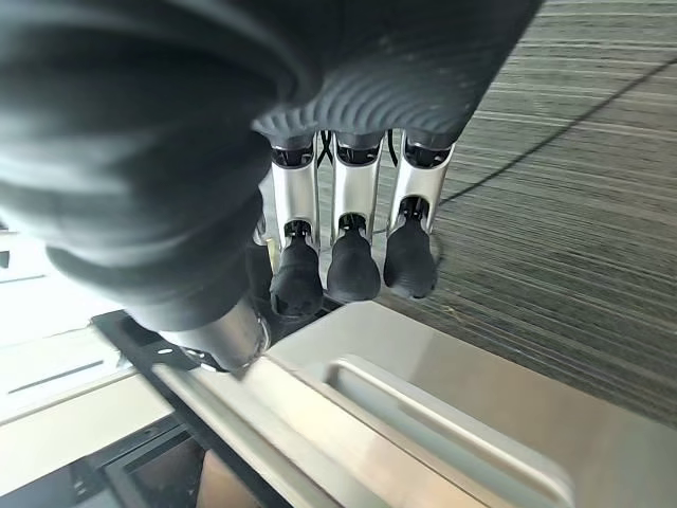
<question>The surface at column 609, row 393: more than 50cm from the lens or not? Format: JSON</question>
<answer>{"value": true}</answer>
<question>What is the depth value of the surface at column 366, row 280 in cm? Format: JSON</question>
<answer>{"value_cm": 12.1}</answer>
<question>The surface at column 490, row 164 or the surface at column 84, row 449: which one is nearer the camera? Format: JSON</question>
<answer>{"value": "surface at column 84, row 449"}</answer>
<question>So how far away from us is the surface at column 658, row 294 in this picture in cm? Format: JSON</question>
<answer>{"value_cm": 55.8}</answer>
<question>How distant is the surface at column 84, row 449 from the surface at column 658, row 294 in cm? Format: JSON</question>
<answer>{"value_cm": 83.3}</answer>
